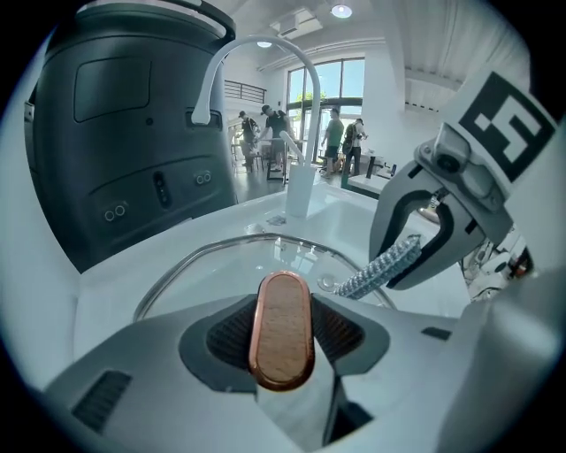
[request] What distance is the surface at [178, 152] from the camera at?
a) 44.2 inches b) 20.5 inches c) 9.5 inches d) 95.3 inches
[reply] c) 9.5 inches
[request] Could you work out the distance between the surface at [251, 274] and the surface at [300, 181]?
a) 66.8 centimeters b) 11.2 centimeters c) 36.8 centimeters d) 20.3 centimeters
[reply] d) 20.3 centimeters
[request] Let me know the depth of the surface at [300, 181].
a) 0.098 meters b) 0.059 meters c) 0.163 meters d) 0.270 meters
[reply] d) 0.270 meters
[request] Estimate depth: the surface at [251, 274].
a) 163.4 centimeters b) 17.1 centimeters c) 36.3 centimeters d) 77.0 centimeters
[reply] b) 17.1 centimeters
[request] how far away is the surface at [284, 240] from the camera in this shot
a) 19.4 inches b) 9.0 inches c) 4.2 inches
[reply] b) 9.0 inches
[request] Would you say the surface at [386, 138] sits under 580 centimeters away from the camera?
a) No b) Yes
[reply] b) Yes
